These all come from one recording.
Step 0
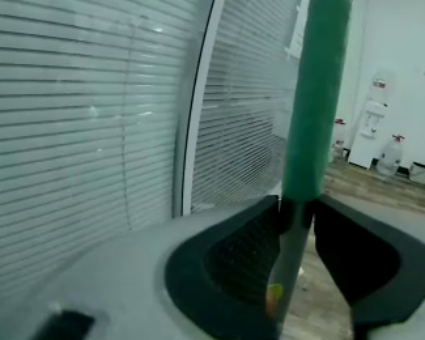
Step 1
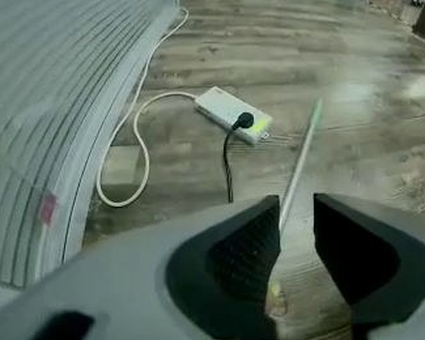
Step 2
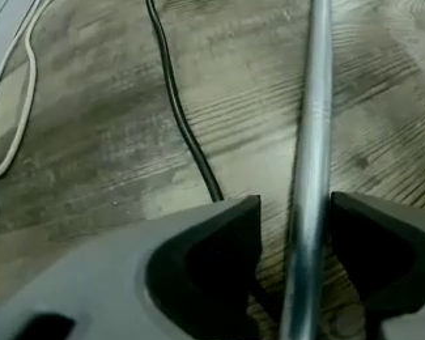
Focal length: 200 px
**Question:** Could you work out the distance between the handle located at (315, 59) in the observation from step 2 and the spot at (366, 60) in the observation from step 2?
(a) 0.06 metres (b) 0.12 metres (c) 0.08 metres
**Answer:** a

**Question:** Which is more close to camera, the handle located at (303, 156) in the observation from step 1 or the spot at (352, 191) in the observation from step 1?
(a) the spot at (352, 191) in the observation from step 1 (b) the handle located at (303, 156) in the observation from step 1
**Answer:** a

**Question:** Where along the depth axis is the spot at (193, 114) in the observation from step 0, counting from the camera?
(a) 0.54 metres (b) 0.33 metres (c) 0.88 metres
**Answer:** a

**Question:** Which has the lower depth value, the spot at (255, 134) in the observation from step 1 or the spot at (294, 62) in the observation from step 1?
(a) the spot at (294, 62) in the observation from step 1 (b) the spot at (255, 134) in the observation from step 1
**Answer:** b

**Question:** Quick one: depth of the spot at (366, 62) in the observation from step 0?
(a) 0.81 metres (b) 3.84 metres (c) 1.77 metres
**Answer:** c

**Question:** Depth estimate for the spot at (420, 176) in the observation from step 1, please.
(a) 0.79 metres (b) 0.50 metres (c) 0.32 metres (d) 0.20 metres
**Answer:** c

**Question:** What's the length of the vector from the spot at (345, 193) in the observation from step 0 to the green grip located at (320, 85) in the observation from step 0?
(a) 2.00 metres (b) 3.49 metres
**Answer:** a

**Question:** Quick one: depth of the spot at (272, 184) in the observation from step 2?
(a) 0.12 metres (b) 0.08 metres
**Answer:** a

